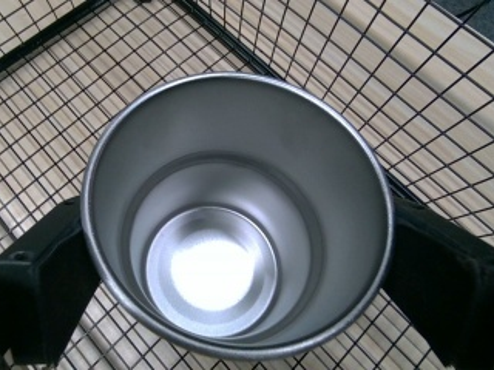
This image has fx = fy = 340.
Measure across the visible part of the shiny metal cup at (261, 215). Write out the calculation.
True span: about 6.8 cm
Endpoints: (84, 215), (392, 215)
Apparent span = 392 - 84 = 308 px
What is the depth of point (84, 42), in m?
0.211
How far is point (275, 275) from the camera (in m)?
0.124
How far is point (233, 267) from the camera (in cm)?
12.8
